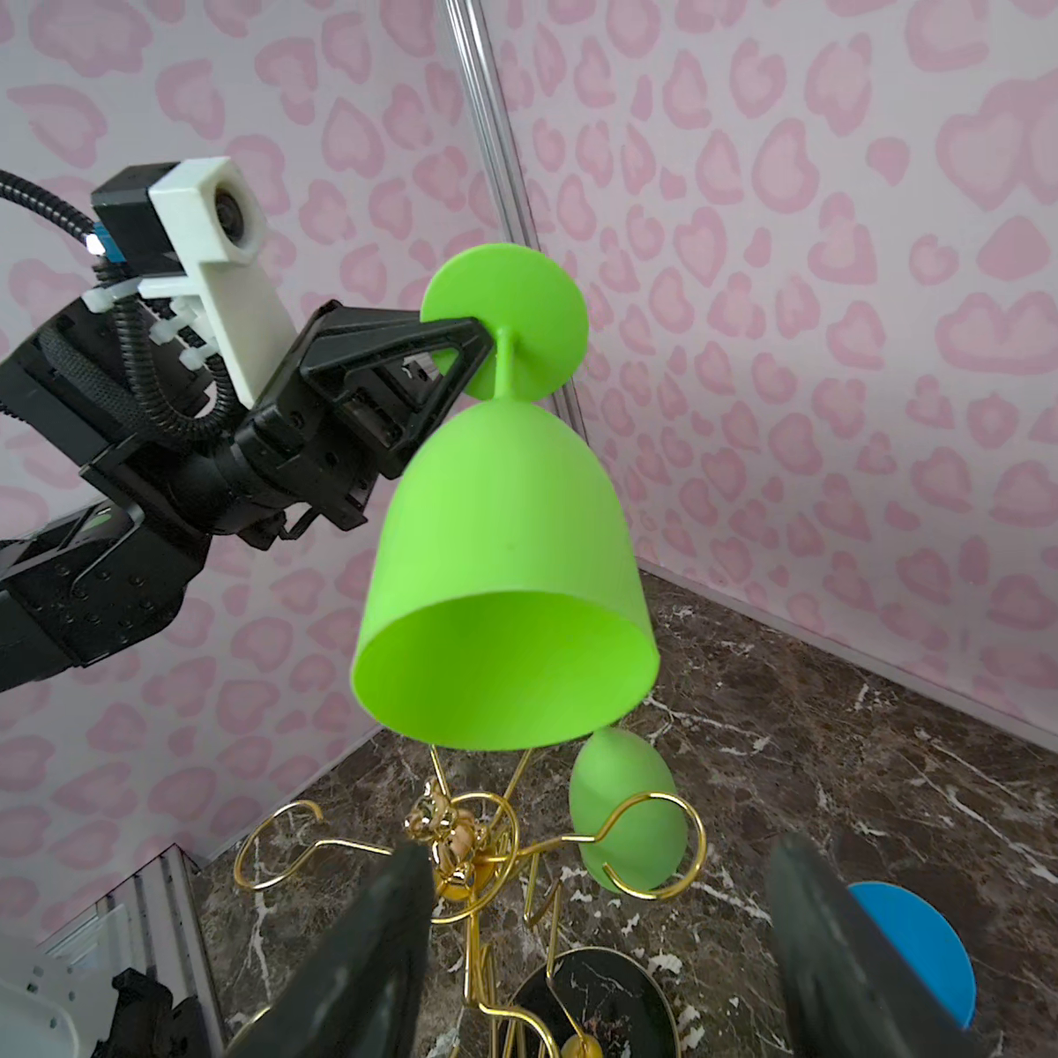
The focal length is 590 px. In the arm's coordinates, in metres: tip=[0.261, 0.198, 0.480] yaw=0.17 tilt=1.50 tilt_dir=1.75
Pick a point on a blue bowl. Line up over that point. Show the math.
Blue bowl: pixel (915, 927)
Where the gripper would land: below the picture
Gap right in the picture ~ 0.126 m
Gap up in the picture ~ 0.138 m
Picture right, in the arm's axes = (cos(yaw), sin(yaw)) = (cos(0.17), sin(0.17)) = (0.986, 0.169)
Picture up, in the arm's axes = (-sin(yaw), cos(yaw)) = (-0.169, 0.986)
Move = gap right * picture right + gap up * picture up = 0.126 * (0.986, 0.169) + 0.138 * (-0.169, 0.986) = (0.101, 0.157) m
Target = tip + move = (0.261, 0.198) + (0.101, 0.157) = (0.362, 0.355) m
Length of the move = sqrt(0.101**2 + 0.157**2) = 0.187 m
Lined up before moving (within 0.02 m)? 0.187 >= 0.02, so no
